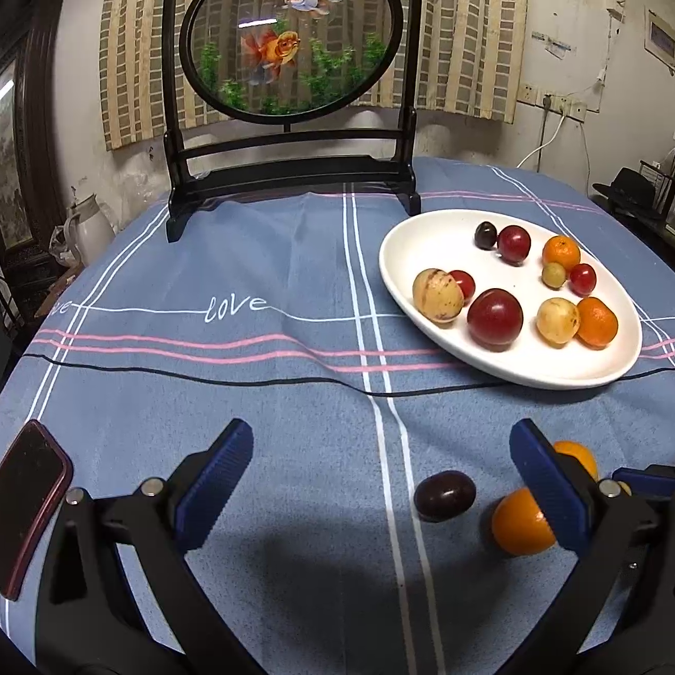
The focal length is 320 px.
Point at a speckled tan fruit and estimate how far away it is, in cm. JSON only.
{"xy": [436, 294], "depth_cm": 21.7}
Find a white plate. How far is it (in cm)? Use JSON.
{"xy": [436, 238], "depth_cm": 32.8}
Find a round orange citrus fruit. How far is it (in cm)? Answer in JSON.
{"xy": [523, 530], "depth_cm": 11.4}
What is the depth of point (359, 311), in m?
0.257
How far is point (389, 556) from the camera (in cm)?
13.0
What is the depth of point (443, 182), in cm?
49.0
